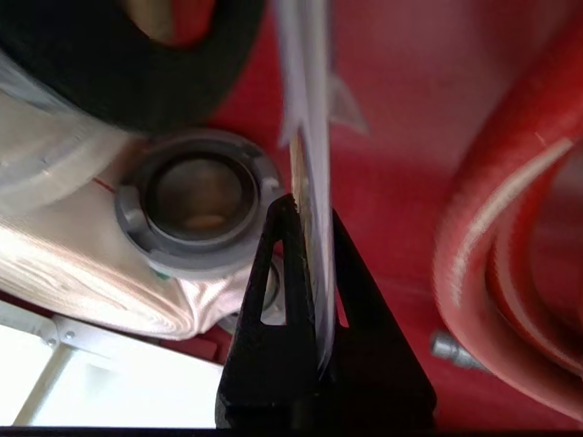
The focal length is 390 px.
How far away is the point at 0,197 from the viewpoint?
0.152 metres

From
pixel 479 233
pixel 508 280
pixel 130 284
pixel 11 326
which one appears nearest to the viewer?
pixel 479 233

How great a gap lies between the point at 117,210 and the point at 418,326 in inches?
14.59

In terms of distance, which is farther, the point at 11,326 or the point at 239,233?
the point at 11,326

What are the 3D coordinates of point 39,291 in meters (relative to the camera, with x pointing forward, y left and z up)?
(0.359, 0.240, -0.069)

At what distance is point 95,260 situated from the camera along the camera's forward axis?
0.241 meters

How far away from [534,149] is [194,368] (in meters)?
0.390

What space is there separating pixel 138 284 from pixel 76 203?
0.246 feet

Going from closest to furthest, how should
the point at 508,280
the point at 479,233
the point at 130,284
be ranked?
the point at 479,233 → the point at 508,280 → the point at 130,284

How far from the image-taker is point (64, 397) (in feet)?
1.323

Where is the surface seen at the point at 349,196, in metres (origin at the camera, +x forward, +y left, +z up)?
(0.344, -0.049, 0.019)

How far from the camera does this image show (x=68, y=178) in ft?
0.515

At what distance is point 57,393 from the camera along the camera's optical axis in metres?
0.405

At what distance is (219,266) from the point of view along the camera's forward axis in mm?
235

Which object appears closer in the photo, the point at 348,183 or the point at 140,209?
the point at 140,209

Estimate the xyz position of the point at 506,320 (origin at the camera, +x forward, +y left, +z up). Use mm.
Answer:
(207, -110, -52)

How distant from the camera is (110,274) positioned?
0.255 m

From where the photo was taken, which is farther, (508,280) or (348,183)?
(348,183)

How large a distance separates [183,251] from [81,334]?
27.2 centimetres

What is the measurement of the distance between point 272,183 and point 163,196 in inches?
2.88

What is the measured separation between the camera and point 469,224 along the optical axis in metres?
0.125

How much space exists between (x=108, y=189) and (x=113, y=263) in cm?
4.9

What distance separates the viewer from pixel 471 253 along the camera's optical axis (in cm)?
13.6
